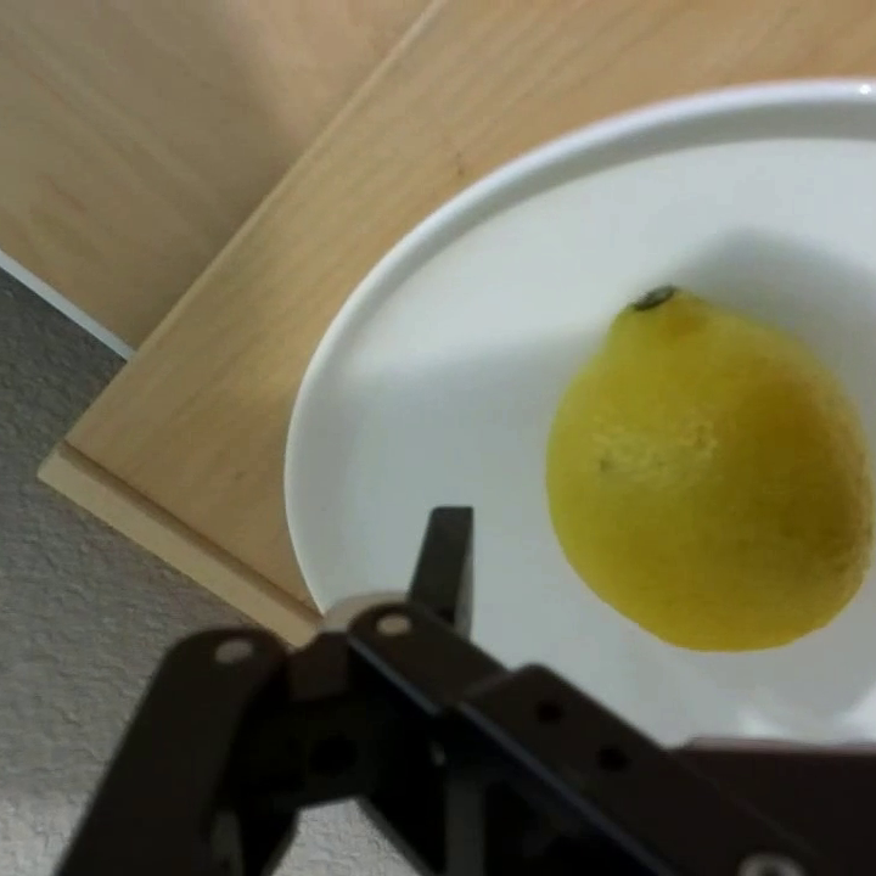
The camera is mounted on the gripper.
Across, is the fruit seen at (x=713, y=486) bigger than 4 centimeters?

Yes

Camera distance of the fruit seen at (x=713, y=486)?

It's roughly 17 centimeters from the lens.

